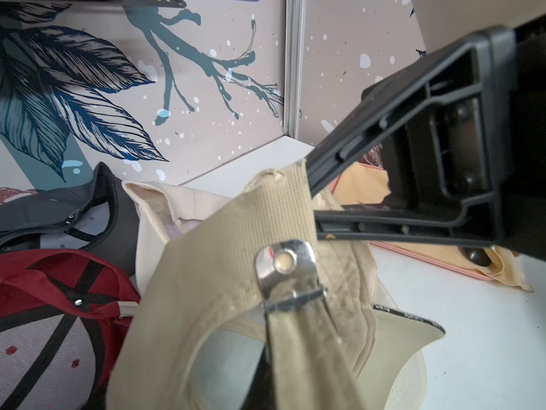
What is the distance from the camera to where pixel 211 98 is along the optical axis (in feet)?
1.99

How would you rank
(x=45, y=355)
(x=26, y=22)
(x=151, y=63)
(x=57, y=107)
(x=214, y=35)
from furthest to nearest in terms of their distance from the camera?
(x=214, y=35)
(x=151, y=63)
(x=57, y=107)
(x=26, y=22)
(x=45, y=355)

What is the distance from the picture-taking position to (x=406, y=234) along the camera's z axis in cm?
8.1

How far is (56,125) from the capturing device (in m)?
0.41

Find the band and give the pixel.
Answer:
[237,230]

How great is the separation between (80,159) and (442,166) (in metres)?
0.57

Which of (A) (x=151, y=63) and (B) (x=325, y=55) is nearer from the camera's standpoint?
(A) (x=151, y=63)

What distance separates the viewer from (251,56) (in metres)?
0.65

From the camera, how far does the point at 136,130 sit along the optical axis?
1.660 feet

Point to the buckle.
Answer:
(286, 270)

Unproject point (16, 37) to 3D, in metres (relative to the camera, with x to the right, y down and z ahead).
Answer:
(-0.366, -0.225, 0.346)

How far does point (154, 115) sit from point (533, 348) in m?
0.74

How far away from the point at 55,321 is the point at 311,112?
29.22 inches

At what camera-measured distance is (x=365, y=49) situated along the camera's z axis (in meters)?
0.57

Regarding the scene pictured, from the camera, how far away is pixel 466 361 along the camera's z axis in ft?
0.92

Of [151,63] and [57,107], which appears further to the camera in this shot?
[151,63]

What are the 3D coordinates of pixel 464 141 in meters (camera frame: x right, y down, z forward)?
(0.064, -0.020, 0.073)

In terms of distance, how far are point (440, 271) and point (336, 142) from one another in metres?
0.42

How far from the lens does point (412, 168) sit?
0.09 meters

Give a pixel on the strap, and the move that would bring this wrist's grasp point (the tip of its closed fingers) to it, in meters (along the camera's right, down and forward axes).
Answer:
[302,349], offset (0.002, -0.014, -0.037)
